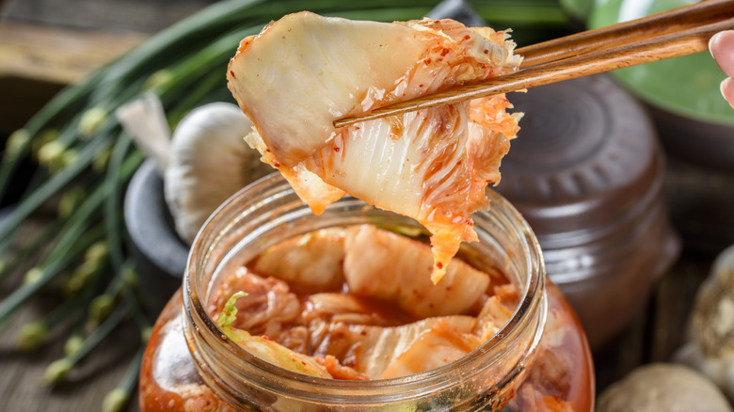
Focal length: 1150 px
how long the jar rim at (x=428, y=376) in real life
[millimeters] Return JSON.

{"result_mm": 84}

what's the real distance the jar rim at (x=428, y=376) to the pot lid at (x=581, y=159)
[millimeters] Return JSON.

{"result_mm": 163}

